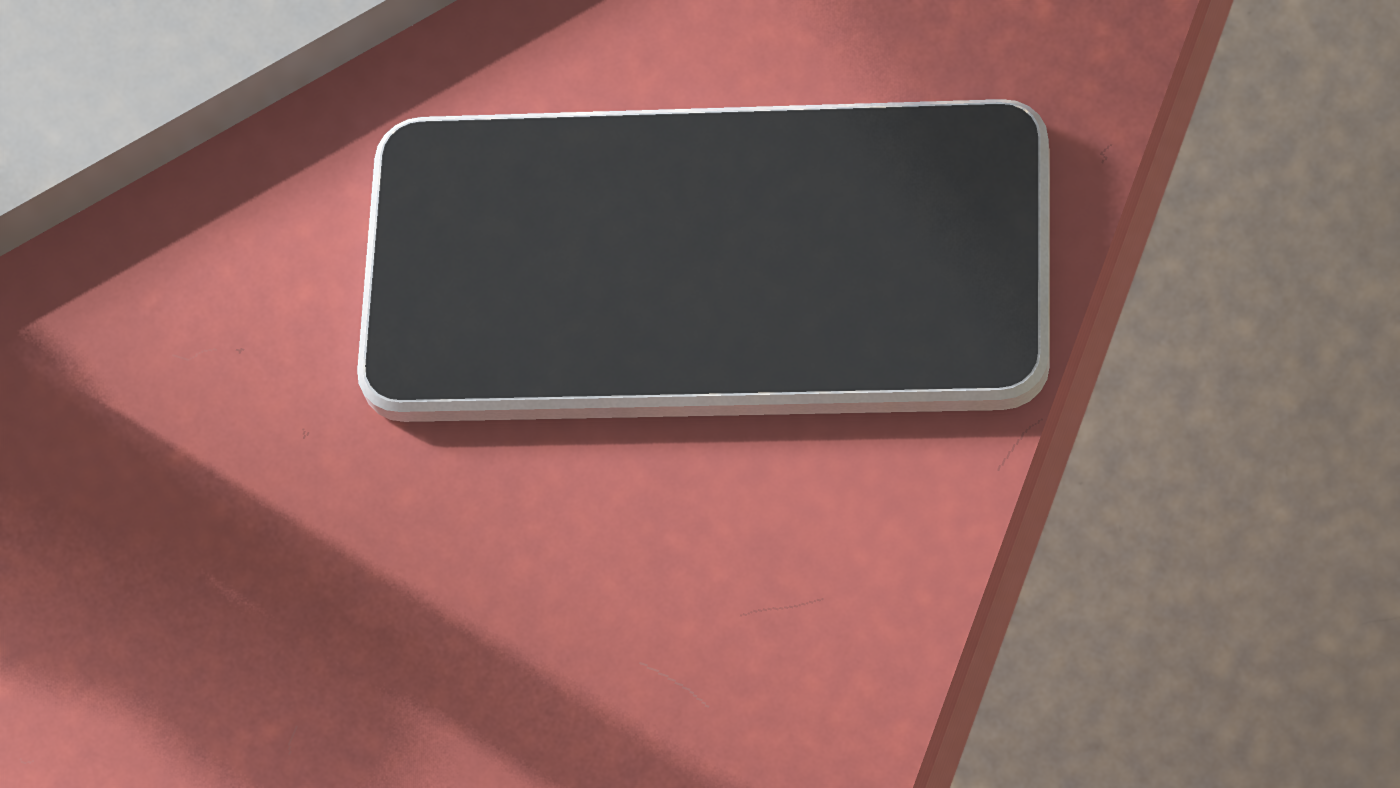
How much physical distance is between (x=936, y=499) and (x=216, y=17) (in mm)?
191

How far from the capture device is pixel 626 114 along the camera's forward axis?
0.804 meters

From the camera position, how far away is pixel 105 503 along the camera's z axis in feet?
2.594

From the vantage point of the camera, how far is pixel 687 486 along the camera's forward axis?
30.51 inches

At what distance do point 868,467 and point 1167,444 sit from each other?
35.38 inches

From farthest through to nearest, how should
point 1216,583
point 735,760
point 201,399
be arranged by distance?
point 1216,583 → point 201,399 → point 735,760

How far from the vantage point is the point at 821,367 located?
2.536 feet

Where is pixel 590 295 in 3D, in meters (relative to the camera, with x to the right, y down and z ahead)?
(-0.023, -0.020, 0.787)

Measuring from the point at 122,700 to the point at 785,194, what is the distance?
171 millimetres

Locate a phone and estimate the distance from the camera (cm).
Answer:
[709,262], 78.6 cm

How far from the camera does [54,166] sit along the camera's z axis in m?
0.810

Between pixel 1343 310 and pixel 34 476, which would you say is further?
pixel 1343 310

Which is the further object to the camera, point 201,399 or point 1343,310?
point 1343,310

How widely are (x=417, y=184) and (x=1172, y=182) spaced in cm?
94.5

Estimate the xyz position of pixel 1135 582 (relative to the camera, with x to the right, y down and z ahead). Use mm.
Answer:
(186, 81, 1629)

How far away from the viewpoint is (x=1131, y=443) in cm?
165.6

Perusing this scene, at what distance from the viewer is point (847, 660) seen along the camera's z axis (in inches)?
29.72

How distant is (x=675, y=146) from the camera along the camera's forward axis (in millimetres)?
799
